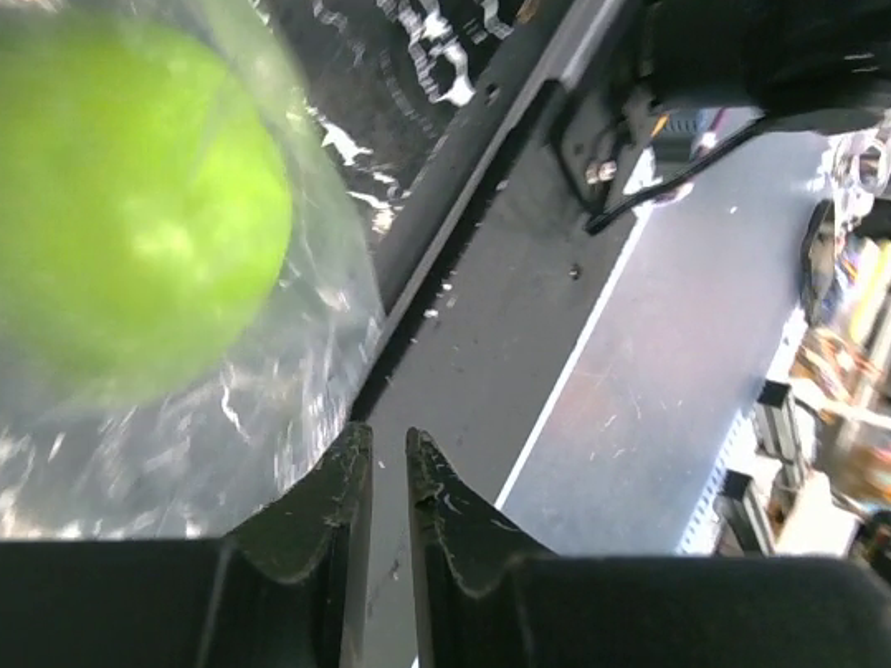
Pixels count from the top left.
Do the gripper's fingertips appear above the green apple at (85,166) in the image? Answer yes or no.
no
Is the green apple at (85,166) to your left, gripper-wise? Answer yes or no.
yes
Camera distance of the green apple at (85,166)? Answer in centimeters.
roughly 16.8 centimetres
